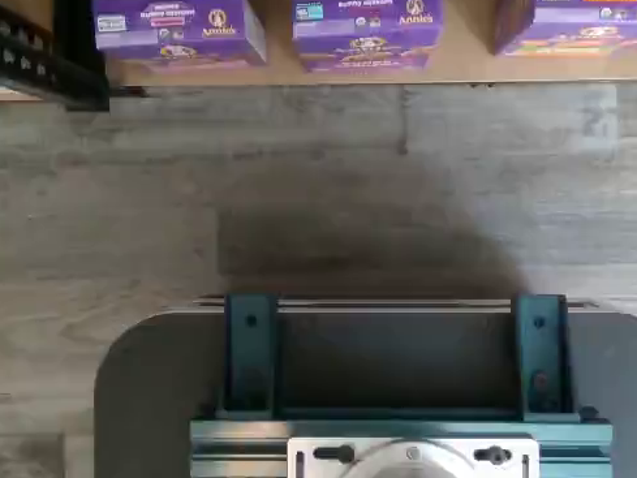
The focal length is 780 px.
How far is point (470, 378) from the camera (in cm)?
66.5
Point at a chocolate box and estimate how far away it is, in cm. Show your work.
Location: (387, 25)
Opposite edges: (293, 27), (442, 25)
Size in pixels = sqrt((442 - 293)**2 + (27 - 25)**2) = 149 px
True size ~ 13.6 cm
Distance = focal length * true size / size in pixels = 780 * 13.6 / 149 = 71.2 cm
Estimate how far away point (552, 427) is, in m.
0.593
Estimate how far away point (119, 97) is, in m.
1.003
